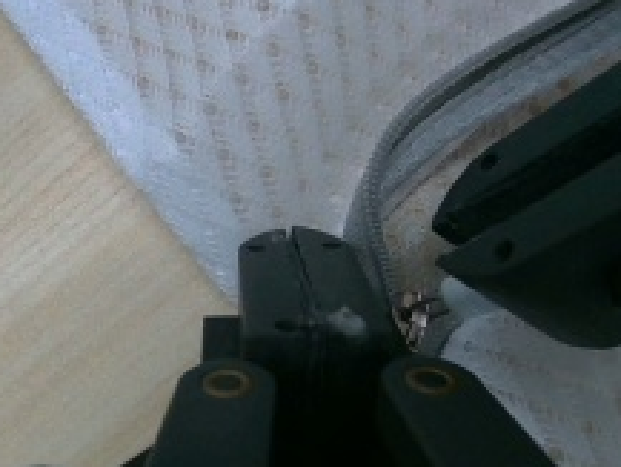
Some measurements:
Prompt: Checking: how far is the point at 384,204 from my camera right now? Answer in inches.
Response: about 4 in

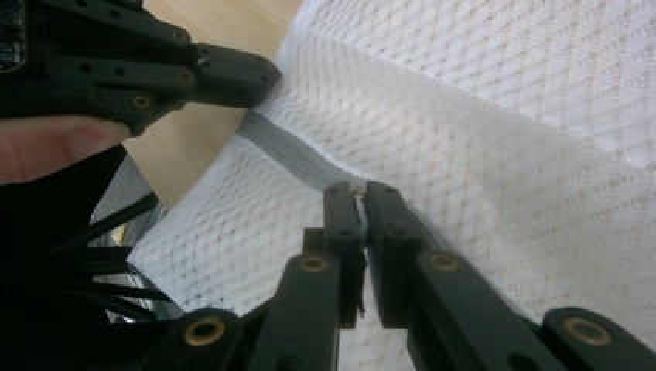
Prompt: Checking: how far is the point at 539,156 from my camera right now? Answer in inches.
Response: about 4 in

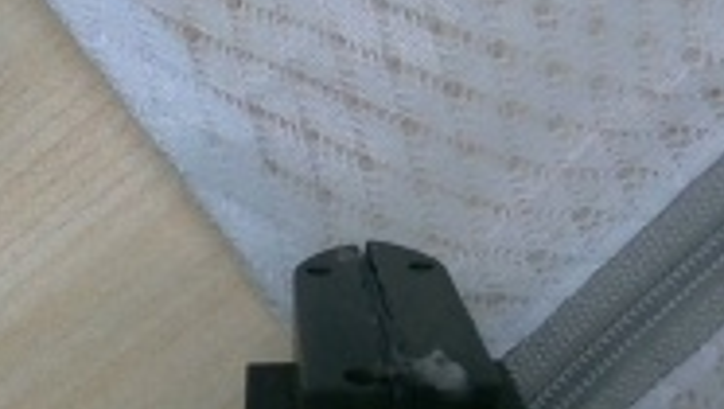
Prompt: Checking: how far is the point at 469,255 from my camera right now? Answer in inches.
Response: about 5 in

